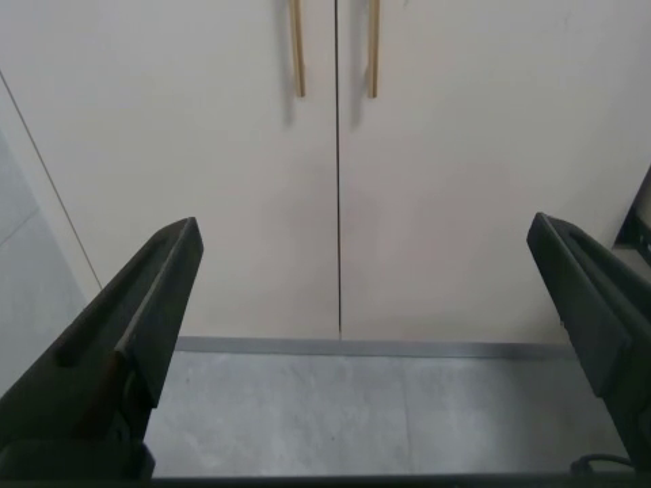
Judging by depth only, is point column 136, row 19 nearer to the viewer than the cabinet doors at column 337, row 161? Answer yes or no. Yes
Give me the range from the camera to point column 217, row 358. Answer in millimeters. The camera is 868 millimeters from point column 217, row 358.
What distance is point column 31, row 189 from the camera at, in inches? It's 23.0 inches away.
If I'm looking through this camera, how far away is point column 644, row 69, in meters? It's about 0.450 meters away.
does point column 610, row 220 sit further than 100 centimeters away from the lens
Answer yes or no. No
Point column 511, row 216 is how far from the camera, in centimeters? That's 57.4 centimeters.
